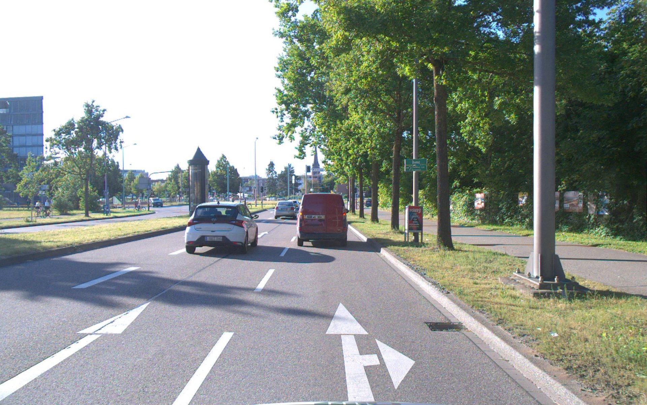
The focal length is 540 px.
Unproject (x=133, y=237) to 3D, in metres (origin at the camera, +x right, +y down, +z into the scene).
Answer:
(-7.46, 1.41, 20.80)

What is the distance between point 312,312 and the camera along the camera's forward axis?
751cm

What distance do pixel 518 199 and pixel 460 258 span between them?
15.6 meters

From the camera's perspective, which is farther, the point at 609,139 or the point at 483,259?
the point at 609,139

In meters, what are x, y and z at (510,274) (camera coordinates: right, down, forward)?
(3.46, 1.36, 10.37)

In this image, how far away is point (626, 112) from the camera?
58.8 ft

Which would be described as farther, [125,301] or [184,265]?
[184,265]

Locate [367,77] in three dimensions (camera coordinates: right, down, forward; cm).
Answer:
(87, -265, 1244)

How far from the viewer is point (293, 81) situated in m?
31.6

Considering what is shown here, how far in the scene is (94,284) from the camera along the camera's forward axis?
9.89 m

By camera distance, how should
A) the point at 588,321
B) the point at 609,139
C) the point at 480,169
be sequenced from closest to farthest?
1. the point at 588,321
2. the point at 609,139
3. the point at 480,169

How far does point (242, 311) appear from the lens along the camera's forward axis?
7.58 meters

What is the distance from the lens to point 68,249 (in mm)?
15440

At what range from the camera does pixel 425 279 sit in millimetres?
10058

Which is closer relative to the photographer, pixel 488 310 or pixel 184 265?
pixel 488 310

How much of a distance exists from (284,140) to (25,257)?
24457mm

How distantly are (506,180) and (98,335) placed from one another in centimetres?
2404

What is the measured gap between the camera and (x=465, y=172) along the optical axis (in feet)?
109

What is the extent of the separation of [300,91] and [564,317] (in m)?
26.8

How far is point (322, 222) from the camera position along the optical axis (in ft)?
59.1

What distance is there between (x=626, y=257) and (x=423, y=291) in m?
6.09

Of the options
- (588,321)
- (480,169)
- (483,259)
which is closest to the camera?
(588,321)

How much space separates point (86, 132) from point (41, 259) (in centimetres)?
4155
